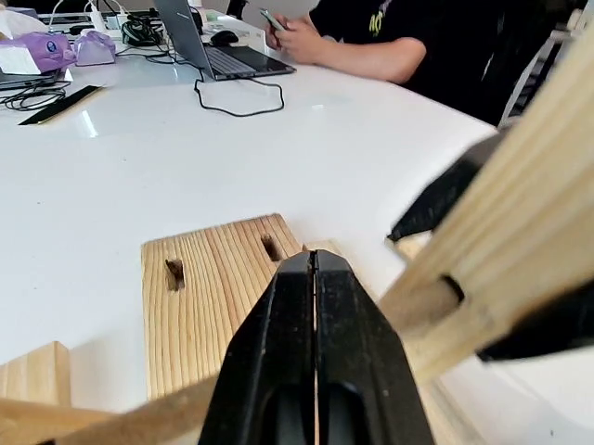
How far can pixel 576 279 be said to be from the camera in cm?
6.9

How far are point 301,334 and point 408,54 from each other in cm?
90.1

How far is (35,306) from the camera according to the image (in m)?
0.228

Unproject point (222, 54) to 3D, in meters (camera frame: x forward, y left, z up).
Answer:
(0.850, 0.254, 0.563)

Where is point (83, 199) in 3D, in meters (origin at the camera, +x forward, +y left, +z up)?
(0.333, 0.264, 0.049)

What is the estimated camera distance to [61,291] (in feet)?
0.786

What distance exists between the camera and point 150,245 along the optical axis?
0.837ft

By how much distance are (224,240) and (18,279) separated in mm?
181

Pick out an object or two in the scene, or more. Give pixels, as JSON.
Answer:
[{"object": "thin crossbar", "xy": [166, 413]}, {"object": "mortise", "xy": [453, 286]}]

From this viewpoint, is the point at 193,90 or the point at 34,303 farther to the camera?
the point at 193,90

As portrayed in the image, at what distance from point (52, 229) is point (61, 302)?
0.355ft

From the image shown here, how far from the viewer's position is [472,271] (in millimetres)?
87

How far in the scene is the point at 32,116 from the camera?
1.607ft

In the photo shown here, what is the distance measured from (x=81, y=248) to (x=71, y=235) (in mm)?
26

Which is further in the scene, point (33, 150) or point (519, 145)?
point (33, 150)

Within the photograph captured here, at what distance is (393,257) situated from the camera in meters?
0.301

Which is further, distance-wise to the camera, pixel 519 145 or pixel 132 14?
pixel 132 14

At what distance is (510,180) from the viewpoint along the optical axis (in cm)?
7.2
